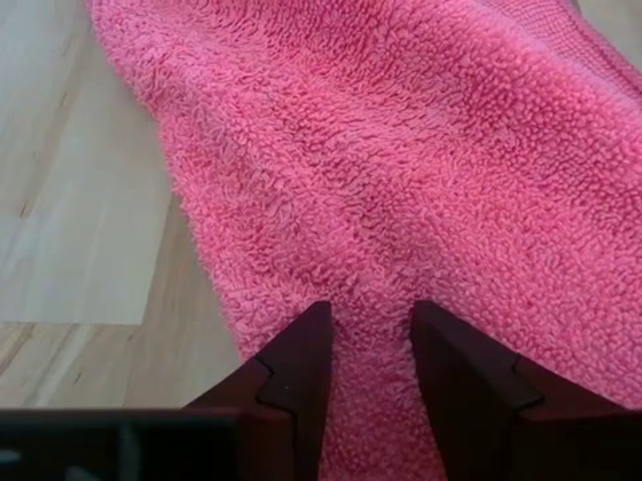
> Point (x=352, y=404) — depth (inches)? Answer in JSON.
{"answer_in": 4.0}
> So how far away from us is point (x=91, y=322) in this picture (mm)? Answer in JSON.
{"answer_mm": 124}
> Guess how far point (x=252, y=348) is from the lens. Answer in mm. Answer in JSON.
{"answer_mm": 111}
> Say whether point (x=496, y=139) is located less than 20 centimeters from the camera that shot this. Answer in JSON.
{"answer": true}
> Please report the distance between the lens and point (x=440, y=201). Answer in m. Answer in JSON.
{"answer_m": 0.119}
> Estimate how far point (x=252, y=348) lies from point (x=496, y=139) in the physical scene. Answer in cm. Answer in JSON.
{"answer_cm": 9.2}
